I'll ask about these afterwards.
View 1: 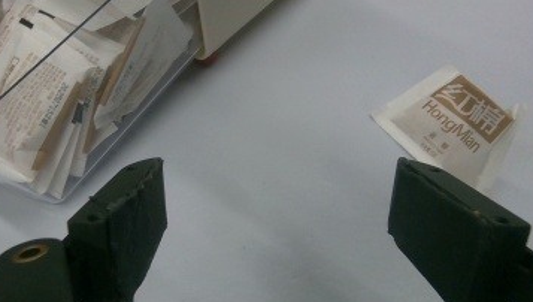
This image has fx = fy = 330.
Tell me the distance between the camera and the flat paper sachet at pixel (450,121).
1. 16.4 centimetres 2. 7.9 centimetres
1

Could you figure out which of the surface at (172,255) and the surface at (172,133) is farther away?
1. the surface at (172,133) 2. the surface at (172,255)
1

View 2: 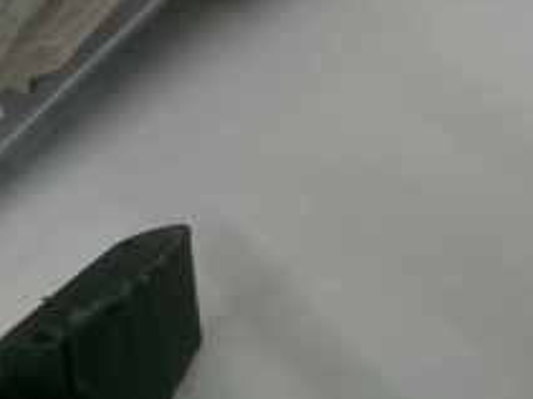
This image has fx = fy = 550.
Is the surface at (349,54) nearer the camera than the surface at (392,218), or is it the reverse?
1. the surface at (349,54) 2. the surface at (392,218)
2

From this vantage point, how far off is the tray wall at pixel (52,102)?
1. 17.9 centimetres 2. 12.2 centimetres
2

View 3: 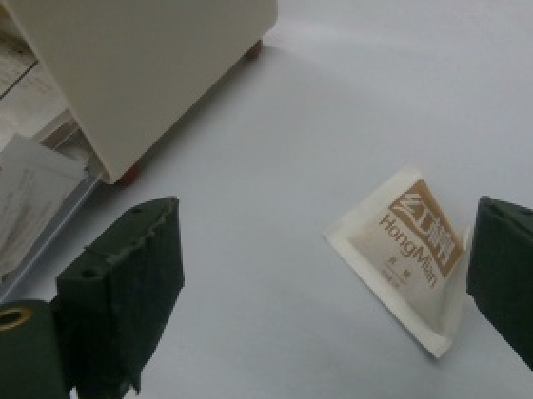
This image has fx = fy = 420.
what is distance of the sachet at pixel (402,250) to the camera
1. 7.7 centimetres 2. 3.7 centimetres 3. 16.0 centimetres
3

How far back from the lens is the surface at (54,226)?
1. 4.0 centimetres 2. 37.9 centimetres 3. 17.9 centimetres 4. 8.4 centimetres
3

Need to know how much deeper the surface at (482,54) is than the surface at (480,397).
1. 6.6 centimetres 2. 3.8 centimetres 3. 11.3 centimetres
3

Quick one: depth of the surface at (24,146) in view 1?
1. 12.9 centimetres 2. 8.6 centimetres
1

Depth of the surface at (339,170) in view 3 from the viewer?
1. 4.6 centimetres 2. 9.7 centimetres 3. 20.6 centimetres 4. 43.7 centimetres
3

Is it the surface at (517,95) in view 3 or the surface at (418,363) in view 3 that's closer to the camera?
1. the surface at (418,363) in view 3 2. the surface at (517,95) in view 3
1

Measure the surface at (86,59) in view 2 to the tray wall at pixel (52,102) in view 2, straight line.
1.1 centimetres

